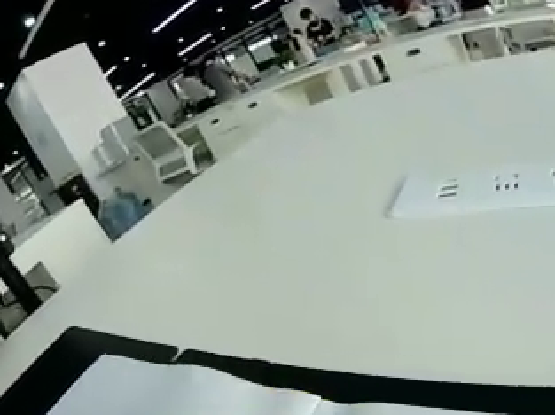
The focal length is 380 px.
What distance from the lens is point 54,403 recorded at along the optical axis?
0.650 ft

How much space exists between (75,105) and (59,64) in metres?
0.650

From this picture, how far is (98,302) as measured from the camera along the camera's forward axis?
0.341 metres

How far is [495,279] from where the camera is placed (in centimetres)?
14.9

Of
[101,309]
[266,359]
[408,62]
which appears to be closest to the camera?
[266,359]

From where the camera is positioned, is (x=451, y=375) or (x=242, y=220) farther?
(x=242, y=220)

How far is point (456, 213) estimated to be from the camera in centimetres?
21.1

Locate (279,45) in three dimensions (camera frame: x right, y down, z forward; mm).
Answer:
(98, -2482, 5346)

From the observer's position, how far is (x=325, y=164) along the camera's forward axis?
412 mm

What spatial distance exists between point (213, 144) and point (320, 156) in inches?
97.91

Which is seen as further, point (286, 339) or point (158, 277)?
point (158, 277)

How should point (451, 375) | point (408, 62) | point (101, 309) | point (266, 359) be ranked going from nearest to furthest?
point (451, 375), point (266, 359), point (101, 309), point (408, 62)

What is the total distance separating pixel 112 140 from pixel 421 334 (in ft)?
12.732

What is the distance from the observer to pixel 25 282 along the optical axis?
0.516 metres

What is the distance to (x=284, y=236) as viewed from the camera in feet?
0.941

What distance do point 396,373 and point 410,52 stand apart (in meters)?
2.122

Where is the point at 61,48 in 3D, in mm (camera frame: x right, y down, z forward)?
(-2700, -2256, 4058)

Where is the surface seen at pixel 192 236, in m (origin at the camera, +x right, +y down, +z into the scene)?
(-0.090, 0.030, 0.389)

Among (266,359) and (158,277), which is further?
(158,277)

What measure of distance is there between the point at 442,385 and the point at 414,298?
0.174ft

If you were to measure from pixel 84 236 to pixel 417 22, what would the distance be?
3.723 meters

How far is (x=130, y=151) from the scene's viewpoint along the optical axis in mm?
3415

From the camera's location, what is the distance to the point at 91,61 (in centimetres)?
411.0
